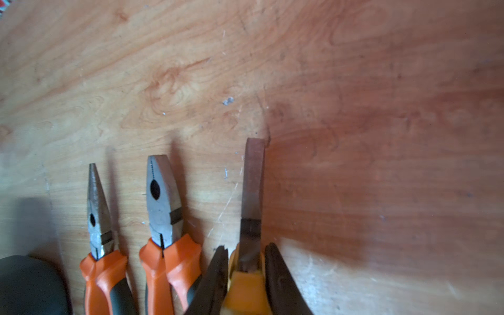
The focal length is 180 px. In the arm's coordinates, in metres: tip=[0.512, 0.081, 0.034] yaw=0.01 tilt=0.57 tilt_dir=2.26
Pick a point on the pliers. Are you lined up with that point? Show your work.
Pliers: at (107, 293)
Where the gripper would land: (258, 240)
Offset right in the image ~ -0.126 m
Offset up in the image ~ -0.059 m
Image right, in the arm's axes = (cos(yaw), sin(yaw)) = (cos(0.01), sin(0.01)) = (1.000, 0.010)
Image up, in the arm's axes = (-sin(yaw), cos(yaw)) = (-0.010, 1.000)
Move = offset right * image right + offset up * image up = -0.126 * (1.000, 0.010) + (-0.059) * (-0.010, 1.000) = (-0.125, -0.060) m
Target = tip + move = (0.512, 0.081) + (-0.125, -0.060) = (0.387, 0.021) m
Distance to move = sqrt((-0.125)**2 + (-0.060)**2) = 0.139 m
Lined up (within 0.02 m)? 0.139 >= 0.02, so no
